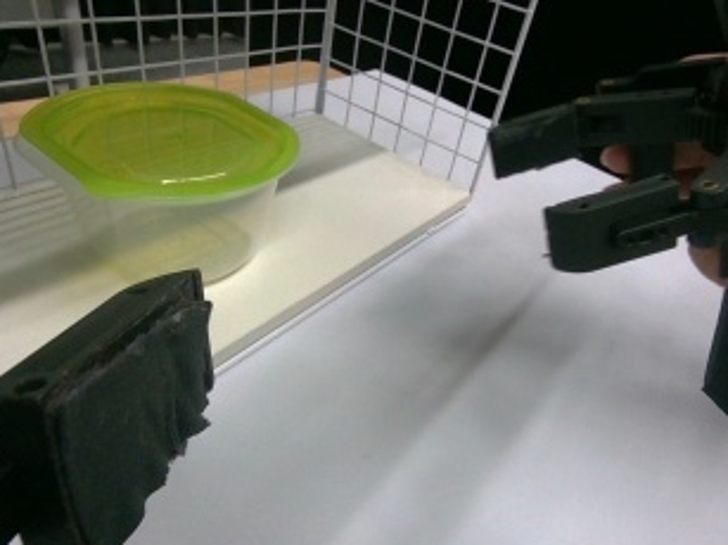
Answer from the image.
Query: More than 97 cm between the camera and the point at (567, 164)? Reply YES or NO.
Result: NO
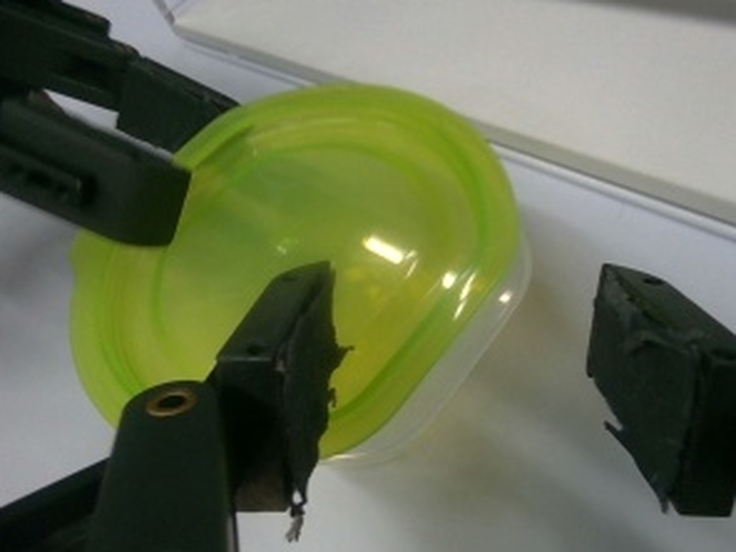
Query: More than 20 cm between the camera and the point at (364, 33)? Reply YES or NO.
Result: YES
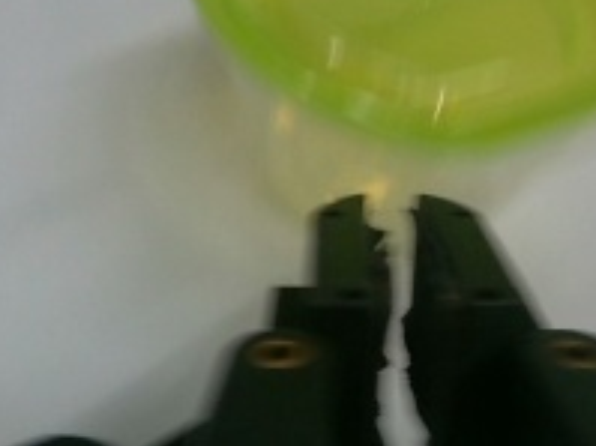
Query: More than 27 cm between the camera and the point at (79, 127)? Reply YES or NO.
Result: NO
